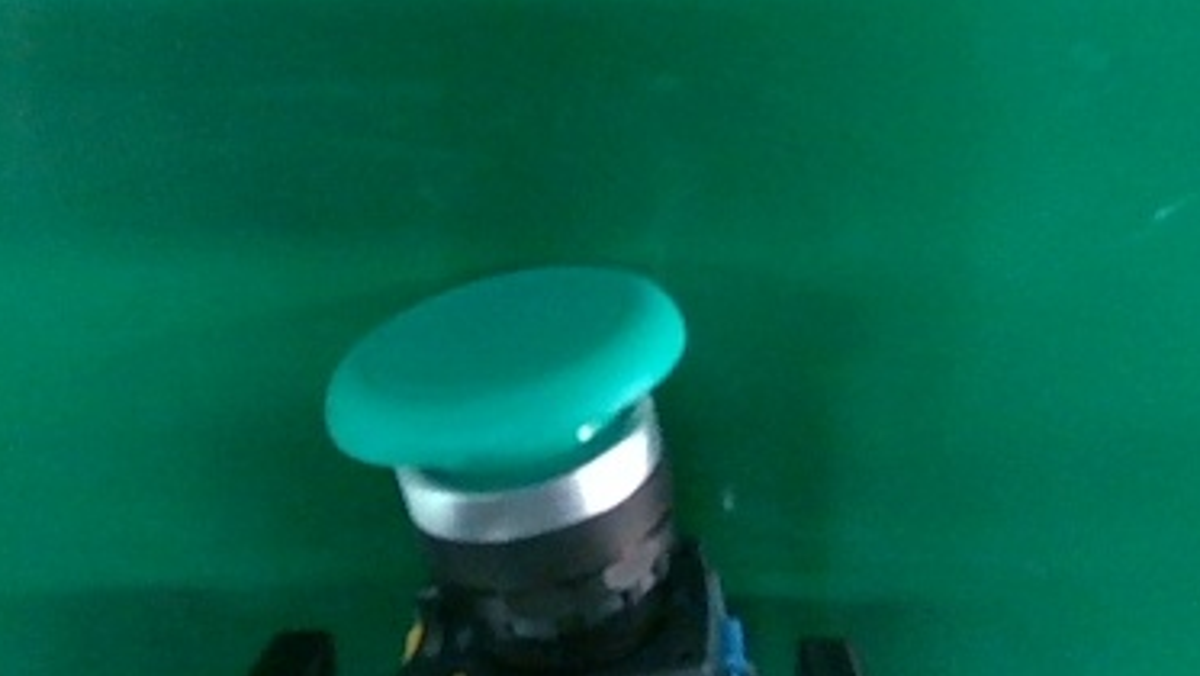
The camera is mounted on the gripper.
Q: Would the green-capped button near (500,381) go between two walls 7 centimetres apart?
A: Yes
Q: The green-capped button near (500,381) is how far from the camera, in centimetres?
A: 12.4
